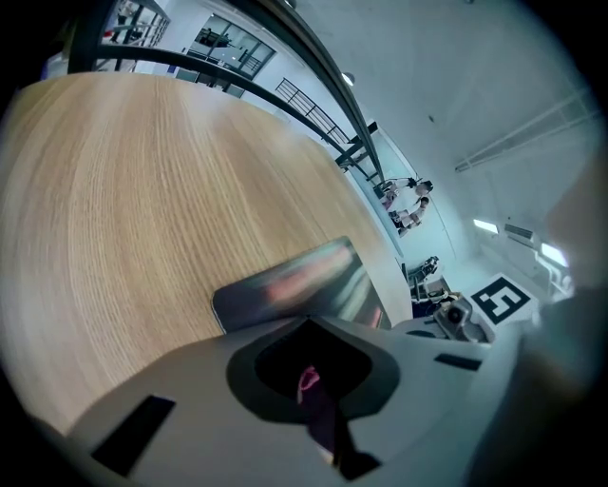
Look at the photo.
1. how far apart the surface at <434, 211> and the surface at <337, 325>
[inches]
203.9 inches.
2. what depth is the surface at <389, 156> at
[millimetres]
4058 millimetres.
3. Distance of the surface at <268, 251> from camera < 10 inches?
Yes.
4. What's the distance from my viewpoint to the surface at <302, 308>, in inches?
4.4 inches.
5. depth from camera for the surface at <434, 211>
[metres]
3.327 metres.
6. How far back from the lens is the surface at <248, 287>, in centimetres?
8.9 centimetres.
